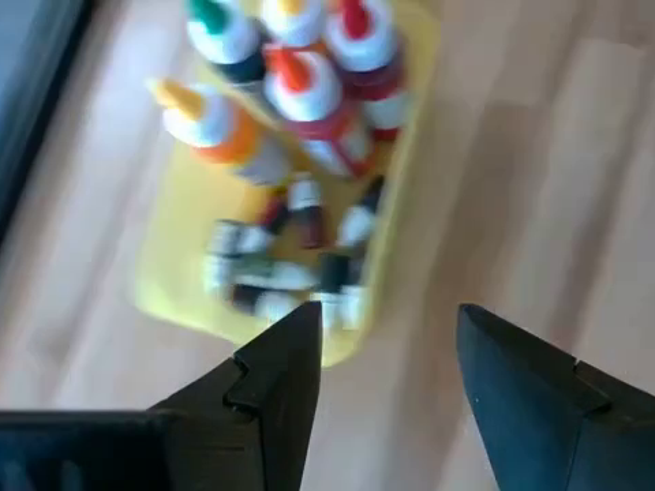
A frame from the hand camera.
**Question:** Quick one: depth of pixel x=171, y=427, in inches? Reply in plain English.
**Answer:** From the lens, pixel x=171, y=427 is about 1.4 inches away.

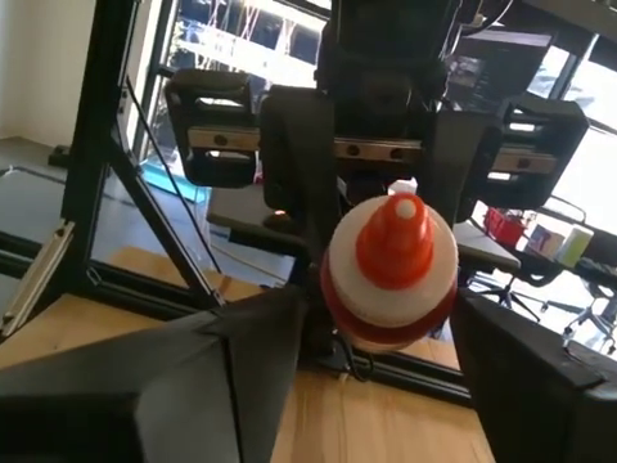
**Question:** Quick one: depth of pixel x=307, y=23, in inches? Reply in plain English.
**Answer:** From the lens, pixel x=307, y=23 is about 130.6 inches away.

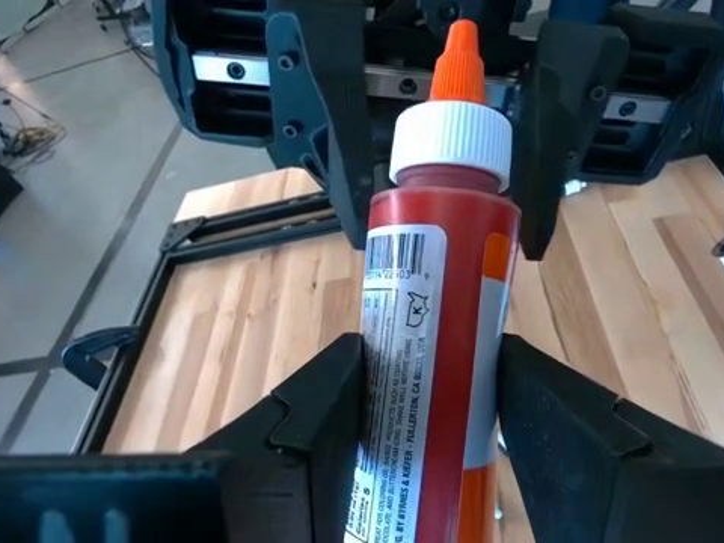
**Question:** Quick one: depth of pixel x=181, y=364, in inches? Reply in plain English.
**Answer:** From the lens, pixel x=181, y=364 is about 23.7 inches away.

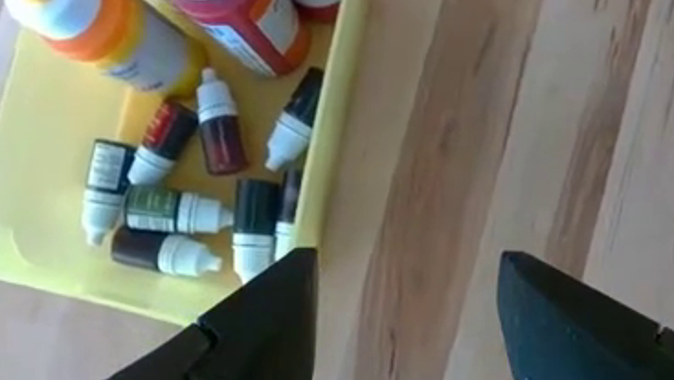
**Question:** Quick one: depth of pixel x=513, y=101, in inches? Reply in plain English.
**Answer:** From the lens, pixel x=513, y=101 is about 10.1 inches away.

